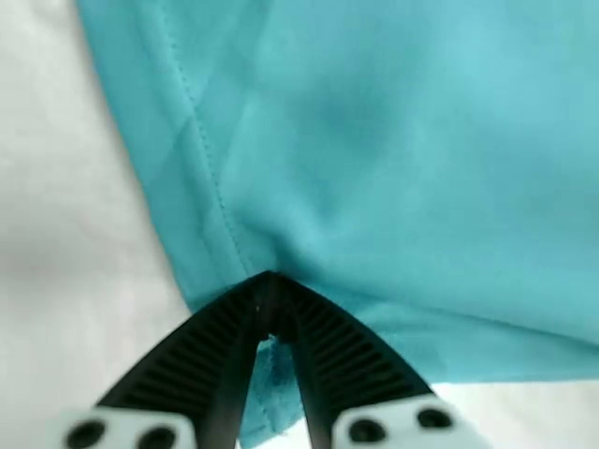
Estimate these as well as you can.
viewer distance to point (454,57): 106 millimetres
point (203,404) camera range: 82 millimetres
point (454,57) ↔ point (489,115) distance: 18 millimetres
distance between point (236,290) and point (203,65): 58 millimetres
